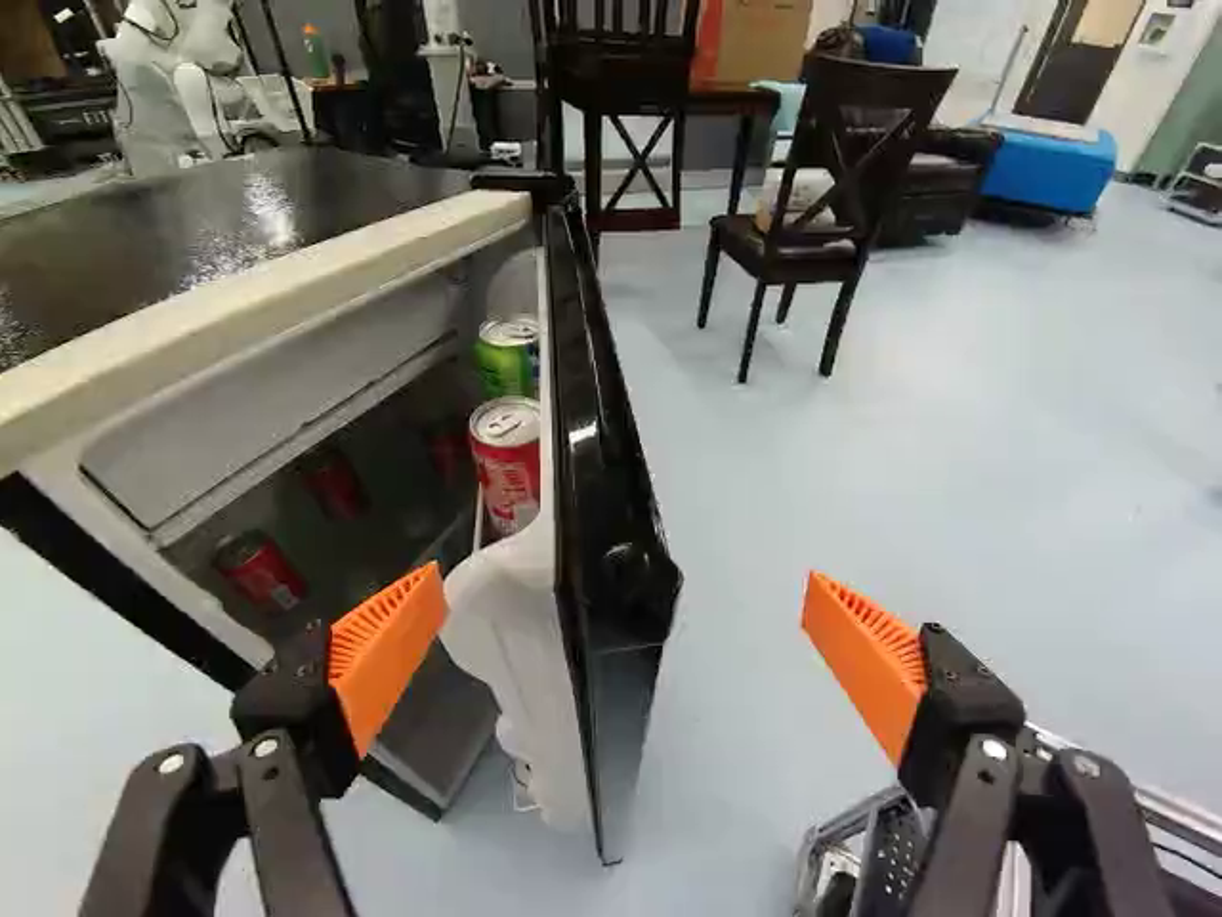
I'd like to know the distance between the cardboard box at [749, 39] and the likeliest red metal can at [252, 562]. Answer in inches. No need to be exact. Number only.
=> 108
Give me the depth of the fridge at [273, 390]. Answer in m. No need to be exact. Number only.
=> 0.36
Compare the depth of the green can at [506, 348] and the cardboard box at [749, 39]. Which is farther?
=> cardboard box
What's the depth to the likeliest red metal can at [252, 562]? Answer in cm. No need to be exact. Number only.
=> 49
